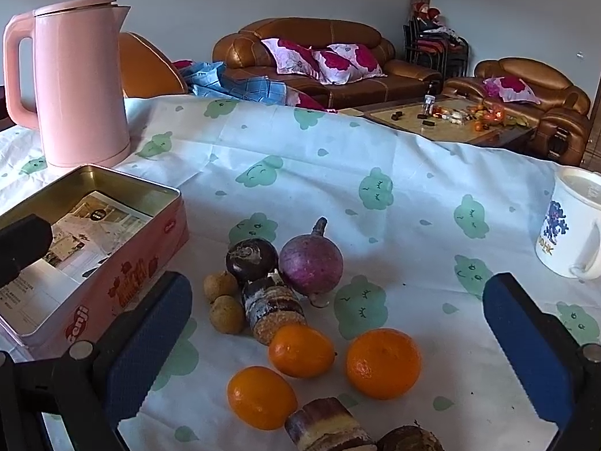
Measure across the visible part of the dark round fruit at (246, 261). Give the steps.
Actual size ≈ 4.2 cm
Endpoints: (226, 268), (276, 251)
Size in the image = √((276 − 226)² + (268 − 251)²) = 53 px
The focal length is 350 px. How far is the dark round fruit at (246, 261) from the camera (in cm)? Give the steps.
Distance = focal length × actual size / size in the image = 350 × 4.2 / 53 = 27.7 cm
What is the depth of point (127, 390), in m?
0.061
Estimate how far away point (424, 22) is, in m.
3.947
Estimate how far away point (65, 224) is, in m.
0.289
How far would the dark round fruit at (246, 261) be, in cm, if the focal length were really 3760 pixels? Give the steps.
Distance = focal length × actual size / size in the image = 3760 × 4.2 / 53 = 298.0 cm
